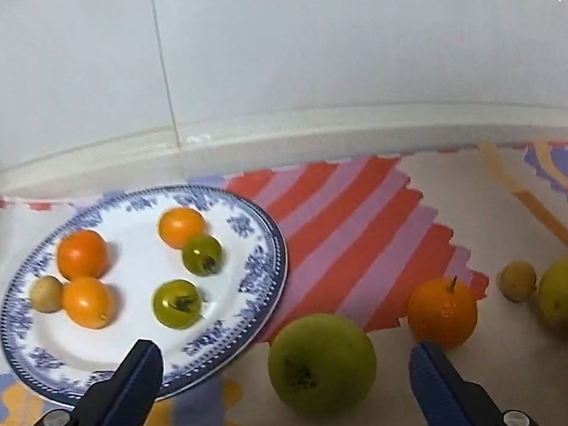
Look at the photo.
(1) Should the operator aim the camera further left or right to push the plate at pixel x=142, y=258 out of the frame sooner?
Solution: right
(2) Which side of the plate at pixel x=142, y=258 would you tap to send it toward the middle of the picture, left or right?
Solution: left
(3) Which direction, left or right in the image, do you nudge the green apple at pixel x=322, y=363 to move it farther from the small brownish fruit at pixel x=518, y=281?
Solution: left
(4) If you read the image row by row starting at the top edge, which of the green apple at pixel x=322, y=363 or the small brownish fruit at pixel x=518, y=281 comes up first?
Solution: the small brownish fruit
